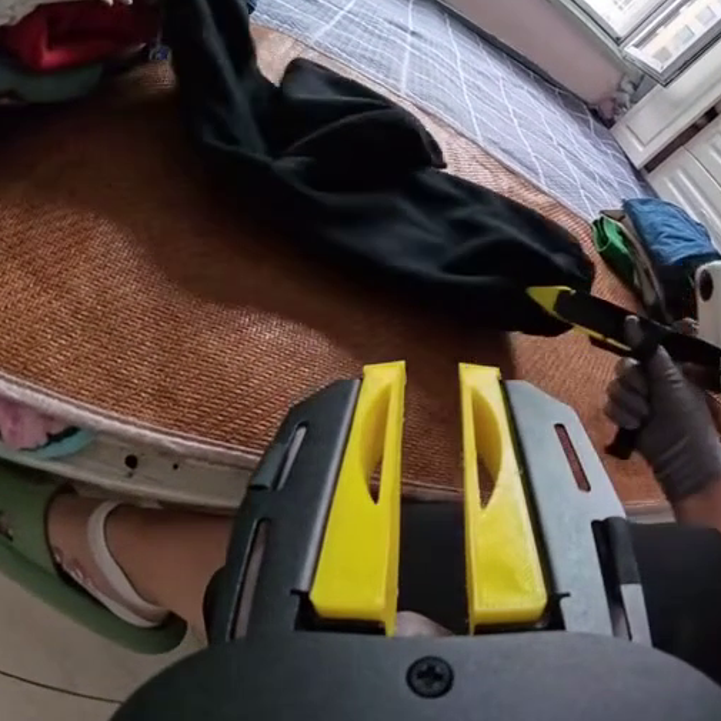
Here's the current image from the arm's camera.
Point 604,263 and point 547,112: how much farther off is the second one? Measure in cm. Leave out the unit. 73.7
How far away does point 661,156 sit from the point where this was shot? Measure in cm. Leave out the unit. 173.7
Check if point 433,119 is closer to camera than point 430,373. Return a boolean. false
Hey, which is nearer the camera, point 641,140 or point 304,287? point 304,287
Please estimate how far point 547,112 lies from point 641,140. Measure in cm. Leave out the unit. 84.5
